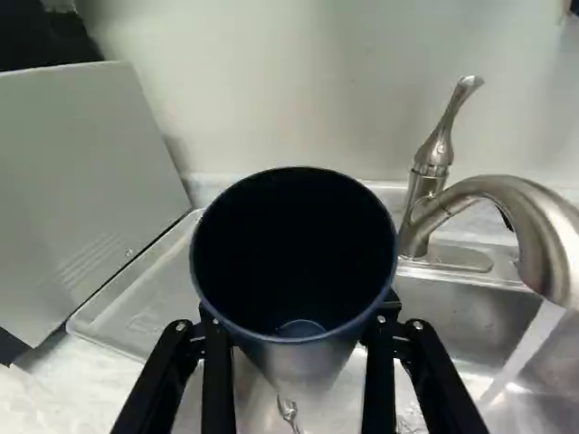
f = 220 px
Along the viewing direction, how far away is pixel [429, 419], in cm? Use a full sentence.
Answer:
Pixel [429, 419] is at a depth of 9.4cm.
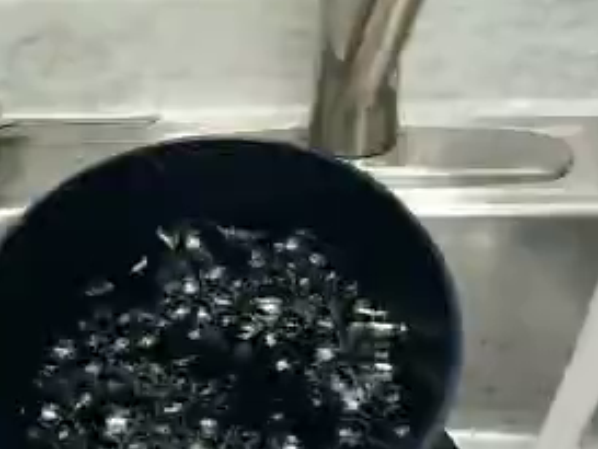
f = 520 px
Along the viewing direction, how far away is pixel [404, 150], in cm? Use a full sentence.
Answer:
Pixel [404, 150] is at a depth of 33.8cm.
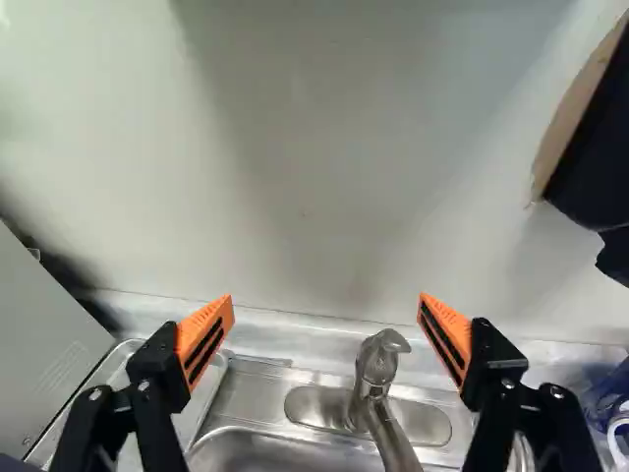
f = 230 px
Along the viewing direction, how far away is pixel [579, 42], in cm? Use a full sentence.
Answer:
Pixel [579, 42] is at a depth of 15.9cm.
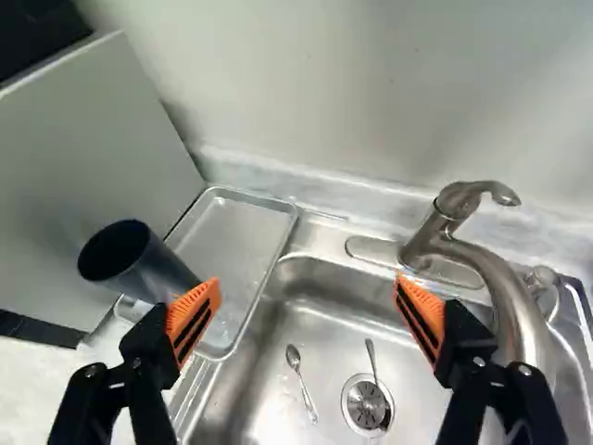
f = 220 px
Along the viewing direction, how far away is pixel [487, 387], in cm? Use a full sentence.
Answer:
Pixel [487, 387] is at a depth of 9.3cm.
